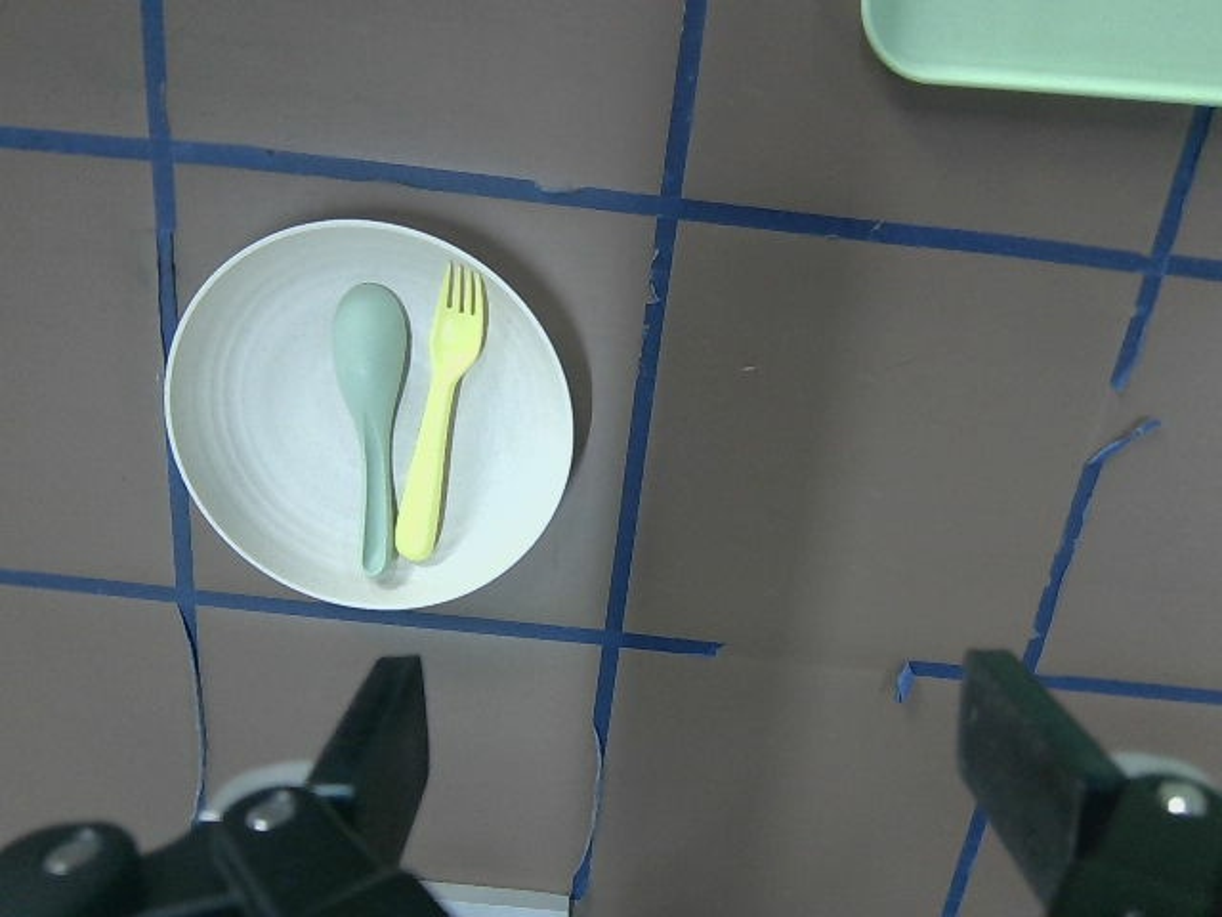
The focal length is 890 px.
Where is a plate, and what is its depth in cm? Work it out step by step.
Location: (264, 447)
Edges: (167, 414), (571, 414)
Span in pixels = 571 − 167 = 404 px
Actual span ≈ 19.7 cm
Distance = focal length × actual span / span in pixels = 890 × 19.7 / 404 = 43.4 cm
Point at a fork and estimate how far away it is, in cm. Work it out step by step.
Location: (455, 342)
Edges: (412, 560), (470, 270)
Span in pixels = √((470 − 412)² + (560 − 270)²) = 296 px
Actual span ≈ 15.4 cm
Distance = focal length × actual span / span in pixels = 890 × 15.4 / 296 = 46.3 cm
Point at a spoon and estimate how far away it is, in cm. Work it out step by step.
Location: (371, 335)
Edges: (371, 283), (371, 575)
Span in pixels = 575 − 283 = 292 px
Actual span ≈ 15.0 cm
Distance = focal length × actual span / span in pixels = 890 × 15.0 / 292 = 45.7 cm
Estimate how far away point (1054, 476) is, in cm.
46.9
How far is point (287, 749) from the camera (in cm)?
53.1
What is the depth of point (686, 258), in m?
0.432
